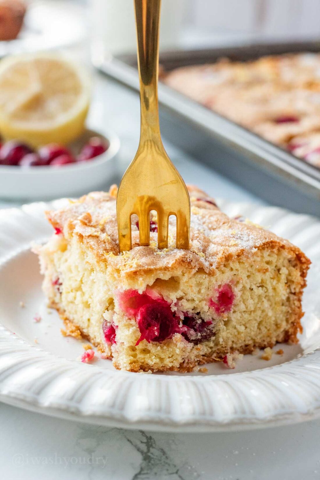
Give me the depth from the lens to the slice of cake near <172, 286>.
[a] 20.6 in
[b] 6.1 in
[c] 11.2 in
[c]

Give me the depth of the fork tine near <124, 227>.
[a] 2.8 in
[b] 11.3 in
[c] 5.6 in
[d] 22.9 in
[b]

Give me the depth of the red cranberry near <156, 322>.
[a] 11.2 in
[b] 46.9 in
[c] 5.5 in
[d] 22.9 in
[a]

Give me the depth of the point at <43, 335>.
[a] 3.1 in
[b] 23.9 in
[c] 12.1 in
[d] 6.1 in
[c]

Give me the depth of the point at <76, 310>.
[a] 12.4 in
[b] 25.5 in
[a]

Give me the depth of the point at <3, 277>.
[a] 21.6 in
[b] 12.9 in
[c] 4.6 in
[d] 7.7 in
[b]

